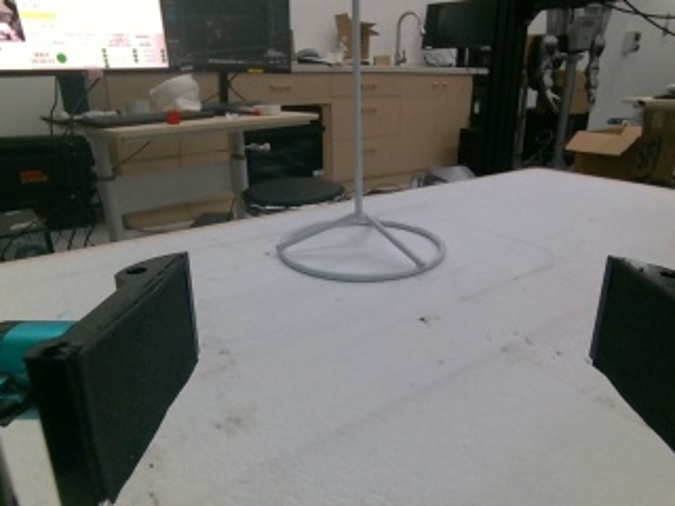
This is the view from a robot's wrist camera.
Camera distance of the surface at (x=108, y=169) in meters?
1.70 m
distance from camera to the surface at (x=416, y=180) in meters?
2.75 m
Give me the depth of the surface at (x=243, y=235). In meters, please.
0.42 m
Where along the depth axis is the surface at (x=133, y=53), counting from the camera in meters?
1.61 m
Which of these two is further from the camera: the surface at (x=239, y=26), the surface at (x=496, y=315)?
the surface at (x=239, y=26)
